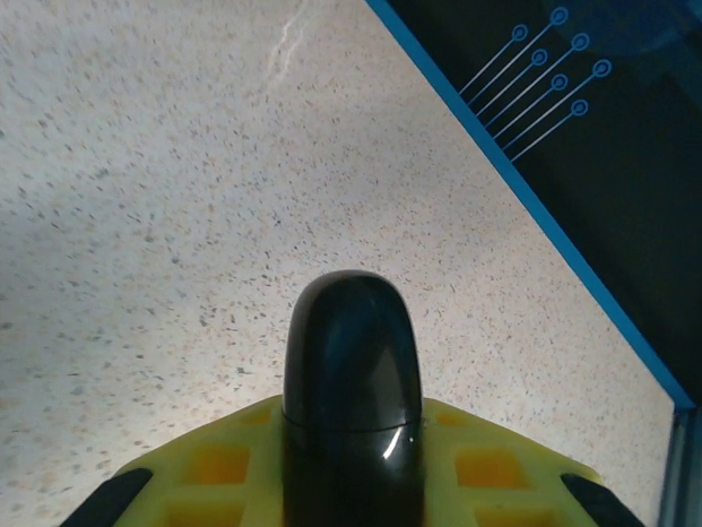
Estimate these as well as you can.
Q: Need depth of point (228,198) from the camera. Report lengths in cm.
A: 27.2 cm
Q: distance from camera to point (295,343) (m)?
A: 0.067 m
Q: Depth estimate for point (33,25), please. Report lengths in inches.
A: 10.0 in
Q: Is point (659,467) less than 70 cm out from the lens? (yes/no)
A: yes
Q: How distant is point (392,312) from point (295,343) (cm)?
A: 1.5 cm
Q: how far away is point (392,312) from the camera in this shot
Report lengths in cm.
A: 6.7 cm
